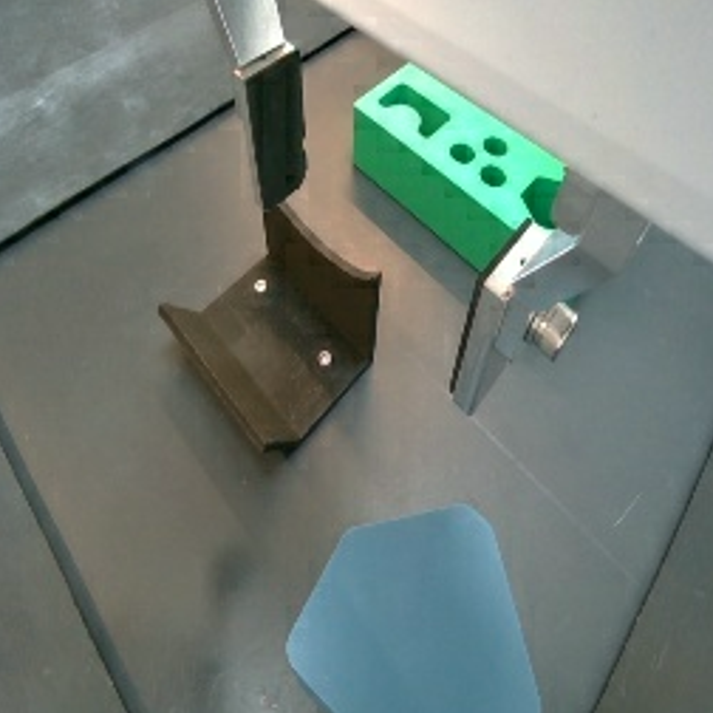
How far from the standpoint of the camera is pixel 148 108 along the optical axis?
1.430 ft

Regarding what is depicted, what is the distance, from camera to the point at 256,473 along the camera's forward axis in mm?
299

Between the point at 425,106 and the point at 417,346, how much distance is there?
187 mm

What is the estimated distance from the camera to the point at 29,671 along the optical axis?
0.703ft

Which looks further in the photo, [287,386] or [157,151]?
[157,151]

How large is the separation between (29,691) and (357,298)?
0.786ft

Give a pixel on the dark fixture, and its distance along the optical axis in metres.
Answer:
(275, 349), 0.336 metres

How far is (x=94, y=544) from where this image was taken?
27.4 centimetres

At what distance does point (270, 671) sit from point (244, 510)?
0.075 meters

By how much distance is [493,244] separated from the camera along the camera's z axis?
36.1 cm

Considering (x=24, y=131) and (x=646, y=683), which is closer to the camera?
(x=646, y=683)

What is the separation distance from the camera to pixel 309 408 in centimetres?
31.5

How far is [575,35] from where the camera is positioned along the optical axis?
0.208 ft

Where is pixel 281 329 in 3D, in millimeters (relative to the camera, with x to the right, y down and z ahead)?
(-59, -16, 344)

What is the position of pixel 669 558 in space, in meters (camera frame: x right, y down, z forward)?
(0.193, 0.094, 0.276)

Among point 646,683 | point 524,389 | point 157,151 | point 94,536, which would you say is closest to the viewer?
point 646,683

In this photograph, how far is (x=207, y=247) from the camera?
390 millimetres

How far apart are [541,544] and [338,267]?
7.53 inches
